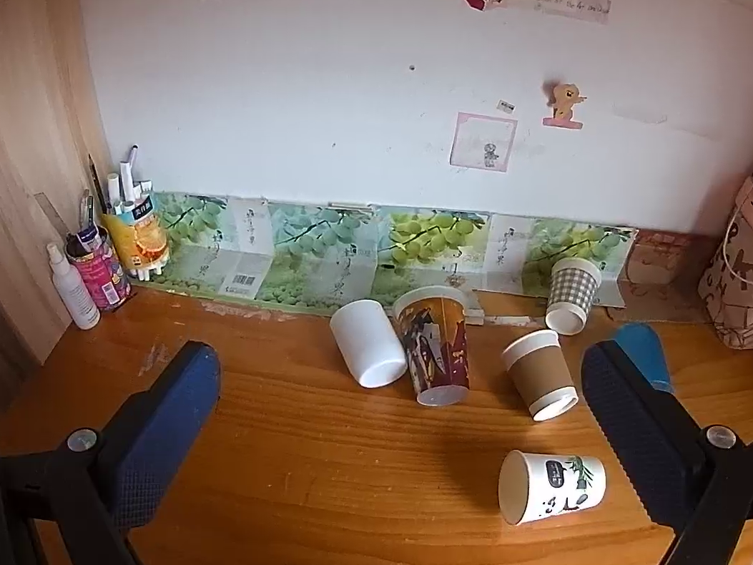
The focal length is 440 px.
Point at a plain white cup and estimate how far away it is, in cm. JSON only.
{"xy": [368, 344], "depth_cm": 45.6}
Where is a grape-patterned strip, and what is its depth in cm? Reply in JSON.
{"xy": [323, 242], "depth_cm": 62.6}
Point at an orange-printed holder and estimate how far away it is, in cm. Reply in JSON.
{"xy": [137, 242], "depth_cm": 53.9}
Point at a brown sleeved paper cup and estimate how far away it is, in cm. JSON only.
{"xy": [538, 373], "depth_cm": 42.5}
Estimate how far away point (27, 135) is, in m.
0.394
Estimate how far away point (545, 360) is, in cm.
43.0
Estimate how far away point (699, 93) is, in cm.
44.3
